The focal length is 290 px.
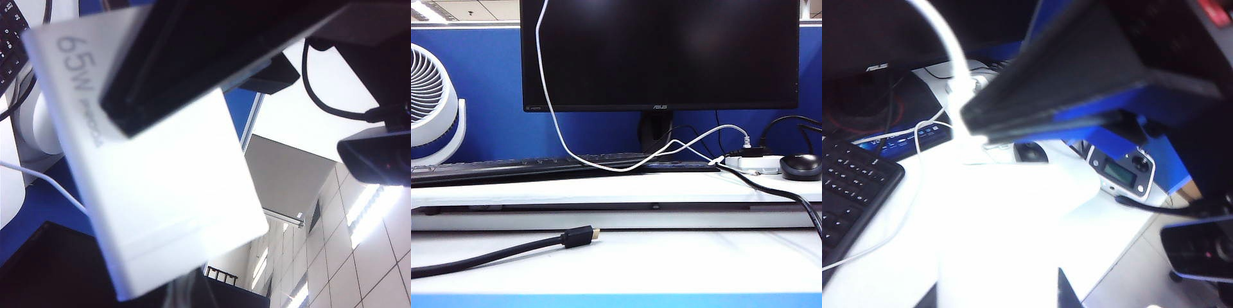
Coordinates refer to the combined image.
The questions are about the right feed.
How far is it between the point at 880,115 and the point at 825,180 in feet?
0.516

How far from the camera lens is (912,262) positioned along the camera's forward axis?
411mm

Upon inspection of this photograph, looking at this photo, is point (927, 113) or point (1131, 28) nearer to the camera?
point (1131, 28)

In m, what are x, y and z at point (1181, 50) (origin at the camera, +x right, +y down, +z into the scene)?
(0.050, -0.036, 0.100)

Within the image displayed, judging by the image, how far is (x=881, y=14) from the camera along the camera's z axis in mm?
363

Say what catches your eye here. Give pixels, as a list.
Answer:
- Type-C charging cable (943, 39)

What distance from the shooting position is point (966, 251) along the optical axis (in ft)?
0.290

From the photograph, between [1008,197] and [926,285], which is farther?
[926,285]

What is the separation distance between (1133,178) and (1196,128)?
0.564 metres

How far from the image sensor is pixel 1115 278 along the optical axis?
137.0cm

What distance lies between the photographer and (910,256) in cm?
41.6

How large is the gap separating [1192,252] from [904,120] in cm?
51.3

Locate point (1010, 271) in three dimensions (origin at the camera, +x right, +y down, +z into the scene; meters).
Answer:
(-0.007, 0.035, 0.088)

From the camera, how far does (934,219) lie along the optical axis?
455 mm

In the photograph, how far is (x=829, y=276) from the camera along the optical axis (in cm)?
35.0

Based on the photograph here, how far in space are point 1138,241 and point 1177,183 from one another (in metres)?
0.947

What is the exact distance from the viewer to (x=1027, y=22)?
0.589m

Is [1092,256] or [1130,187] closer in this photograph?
[1092,256]
